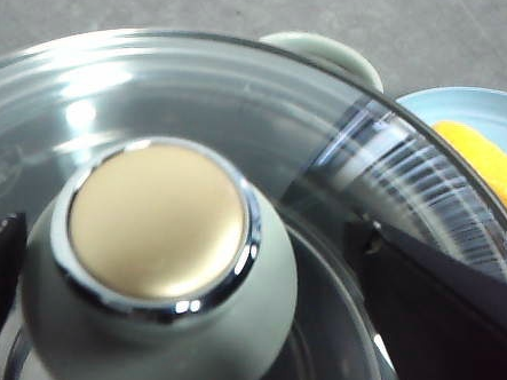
Prompt: Report fingertip-to-knob at pixel (158, 260) range.
A) 57 mm B) 27 mm C) 12 mm
Response: B) 27 mm

